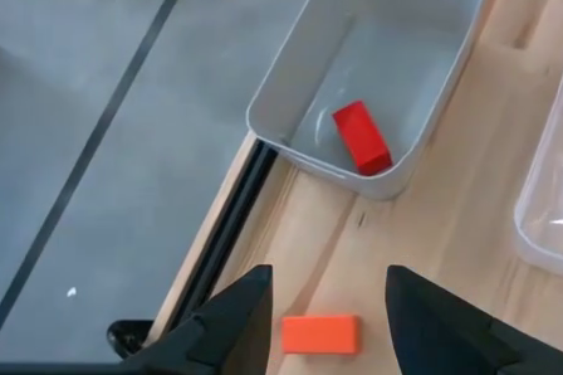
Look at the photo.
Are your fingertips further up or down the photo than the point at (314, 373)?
Up
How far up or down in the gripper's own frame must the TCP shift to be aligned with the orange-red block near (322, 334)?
0.145 metres down
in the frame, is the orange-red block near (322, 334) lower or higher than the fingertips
Lower
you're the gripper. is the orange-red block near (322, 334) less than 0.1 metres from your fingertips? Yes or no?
No
